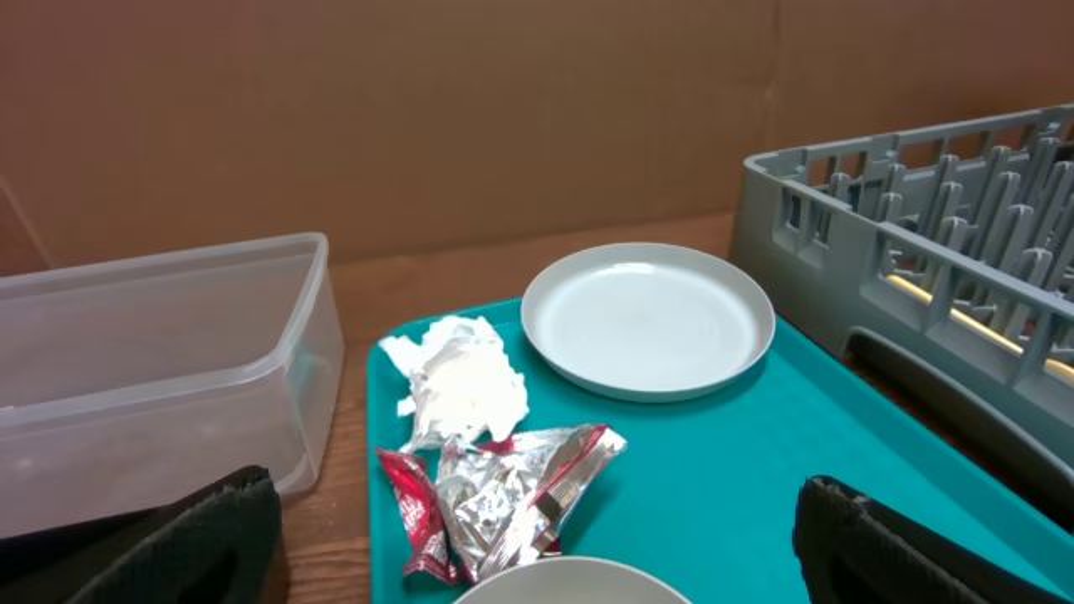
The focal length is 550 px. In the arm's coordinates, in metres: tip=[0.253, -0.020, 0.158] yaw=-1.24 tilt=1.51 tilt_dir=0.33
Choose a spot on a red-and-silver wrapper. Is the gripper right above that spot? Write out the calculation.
Red-and-silver wrapper: at (512, 484)
Spot straight below the gripper: below the image
Gap right in the image ≈ -0.023 m
Gap up in the image ≈ 0.128 m
Image right, in the arm's axes = (cos(yaw), sin(yaw)) = (cos(-1.24), sin(-1.24)) = (0.325, -0.946)
Image up, in the arm's axes = (-sin(yaw), cos(yaw)) = (0.946, 0.325)
Move = gap right * image right + gap up * image up = -0.023 * (0.325, -0.946) + 0.128 * (0.946, 0.325) = (0.114, 0.063) m
Goal = tip + move = (0.253, -0.020) + (0.114, 0.063) = (0.367, 0.043) m
Length of the move = sqrt(0.114^2 + 0.063^2) = 0.130 m
Lined up (within 0.02 m)? 0.130 >= 0.02, so no
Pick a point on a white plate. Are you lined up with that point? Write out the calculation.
White plate: at (646, 317)
Spot straight below the gripper: below the image
Gap right in the image ≈ 0.078 m
Gap up in the image ≈ 0.318 m
Image right, in the arm's axes = (cos(yaw), sin(yaw)) = (cos(-1.24), sin(-1.24)) = (0.325, -0.946)
Image up, in the arm's axes = (-sin(yaw), cos(yaw)) = (0.946, 0.325)
Move = gap right * image right + gap up * image up = 0.078 * (0.325, -0.946) + 0.318 * (0.946, 0.325) = (0.326, 0.030) m
Goal = tip + move = (0.253, -0.020) + (0.326, 0.030) = (0.579, 0.010) m
Length of the move = sqrt(0.326^2 + 0.030^2) = 0.327 m
Lined up (within 0.02 m)? 0.327 >= 0.02, so no
